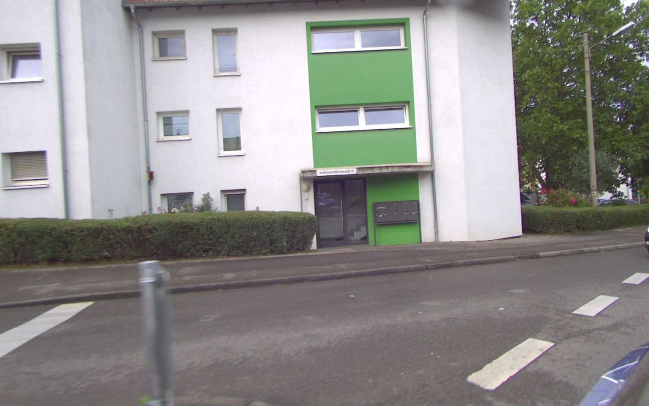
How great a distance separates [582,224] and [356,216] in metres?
10.5

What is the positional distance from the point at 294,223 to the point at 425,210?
208 inches

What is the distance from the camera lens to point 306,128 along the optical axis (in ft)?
42.7

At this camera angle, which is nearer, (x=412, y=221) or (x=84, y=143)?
(x=84, y=143)

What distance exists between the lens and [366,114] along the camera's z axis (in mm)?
15765

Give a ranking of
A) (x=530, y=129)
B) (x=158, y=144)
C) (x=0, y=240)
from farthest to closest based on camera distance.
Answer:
1. (x=530, y=129)
2. (x=158, y=144)
3. (x=0, y=240)

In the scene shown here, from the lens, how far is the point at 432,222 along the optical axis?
13.3 meters

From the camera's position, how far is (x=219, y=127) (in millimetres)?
13081

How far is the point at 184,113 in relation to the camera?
1301 centimetres

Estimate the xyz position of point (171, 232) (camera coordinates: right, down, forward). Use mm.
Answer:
(-3883, 727, 9385)

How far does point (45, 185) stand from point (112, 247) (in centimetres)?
259

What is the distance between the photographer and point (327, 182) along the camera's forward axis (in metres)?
13.3

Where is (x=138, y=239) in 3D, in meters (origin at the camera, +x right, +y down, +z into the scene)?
(-4.71, 0.89, 9.33)

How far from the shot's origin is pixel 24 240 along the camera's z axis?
8.50 meters

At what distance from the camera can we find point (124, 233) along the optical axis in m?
9.10

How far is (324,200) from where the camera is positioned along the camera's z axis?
51.7ft

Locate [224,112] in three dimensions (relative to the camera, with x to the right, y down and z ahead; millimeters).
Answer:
(-3565, -3103, 13107)

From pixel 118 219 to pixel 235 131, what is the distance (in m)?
5.37

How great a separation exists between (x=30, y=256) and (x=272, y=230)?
586cm

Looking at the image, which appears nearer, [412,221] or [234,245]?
[234,245]

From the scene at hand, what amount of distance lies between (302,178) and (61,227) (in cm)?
709

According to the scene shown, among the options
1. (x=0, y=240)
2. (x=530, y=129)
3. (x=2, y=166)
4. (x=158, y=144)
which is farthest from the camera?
(x=530, y=129)

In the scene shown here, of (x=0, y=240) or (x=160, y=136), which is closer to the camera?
(x=0, y=240)
